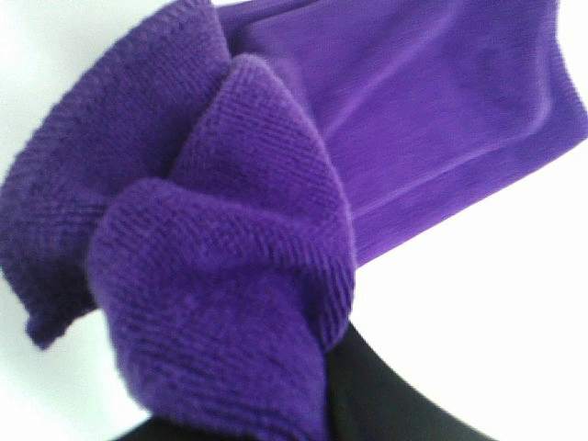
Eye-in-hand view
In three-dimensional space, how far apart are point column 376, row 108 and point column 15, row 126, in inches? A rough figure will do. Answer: Roughly 6 in in a straight line.
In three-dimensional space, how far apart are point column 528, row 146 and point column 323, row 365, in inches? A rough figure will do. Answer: Roughly 8 in in a straight line.
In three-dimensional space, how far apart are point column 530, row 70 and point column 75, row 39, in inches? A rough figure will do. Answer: Roughly 8 in in a straight line.
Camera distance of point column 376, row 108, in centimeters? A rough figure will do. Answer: Estimated at 20 cm.
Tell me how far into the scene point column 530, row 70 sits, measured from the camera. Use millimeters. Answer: 230 mm or so.
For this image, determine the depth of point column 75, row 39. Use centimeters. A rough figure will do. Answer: 16 cm from the camera.
